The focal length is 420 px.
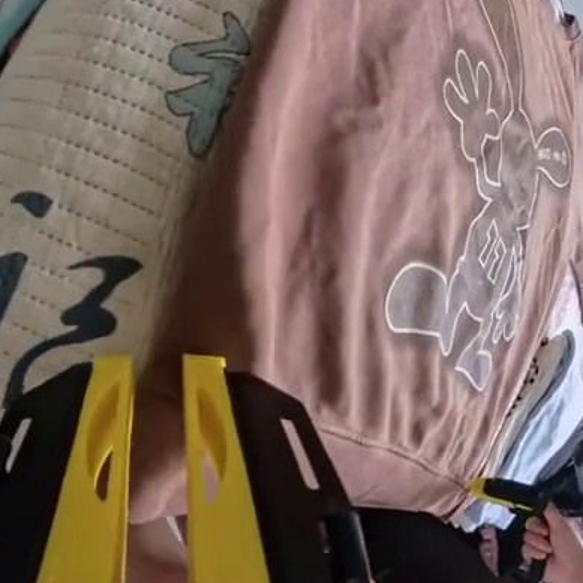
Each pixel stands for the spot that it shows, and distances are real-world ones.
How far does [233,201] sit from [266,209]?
0.063 ft

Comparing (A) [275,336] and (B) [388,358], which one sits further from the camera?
(B) [388,358]

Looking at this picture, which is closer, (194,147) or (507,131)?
(194,147)

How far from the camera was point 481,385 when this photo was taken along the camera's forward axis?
455 mm

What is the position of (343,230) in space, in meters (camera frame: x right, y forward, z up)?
(0.029, 0.234, 0.033)

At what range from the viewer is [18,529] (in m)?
0.06

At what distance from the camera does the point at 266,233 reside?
0.19 m

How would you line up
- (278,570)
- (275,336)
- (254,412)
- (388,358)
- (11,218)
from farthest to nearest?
(388,358), (275,336), (11,218), (254,412), (278,570)

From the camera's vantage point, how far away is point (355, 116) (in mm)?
232

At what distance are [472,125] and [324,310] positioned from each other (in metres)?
0.22

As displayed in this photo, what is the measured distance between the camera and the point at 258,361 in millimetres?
188

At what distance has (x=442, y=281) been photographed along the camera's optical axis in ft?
1.07

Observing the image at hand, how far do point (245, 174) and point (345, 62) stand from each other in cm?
10.3

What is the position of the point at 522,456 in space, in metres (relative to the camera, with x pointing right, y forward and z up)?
(0.436, 0.691, -0.272)

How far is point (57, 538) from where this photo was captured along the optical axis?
0.06 m

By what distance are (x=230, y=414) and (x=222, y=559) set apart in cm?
3.8

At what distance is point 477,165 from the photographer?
0.34 m

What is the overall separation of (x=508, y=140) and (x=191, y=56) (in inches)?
13.24

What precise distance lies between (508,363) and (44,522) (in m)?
0.56

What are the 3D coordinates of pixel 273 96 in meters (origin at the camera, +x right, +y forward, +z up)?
(-0.004, 0.191, 0.091)

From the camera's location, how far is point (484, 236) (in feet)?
1.23

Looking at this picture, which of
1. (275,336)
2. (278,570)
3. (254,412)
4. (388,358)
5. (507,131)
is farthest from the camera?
(507,131)

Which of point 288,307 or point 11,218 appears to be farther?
point 288,307
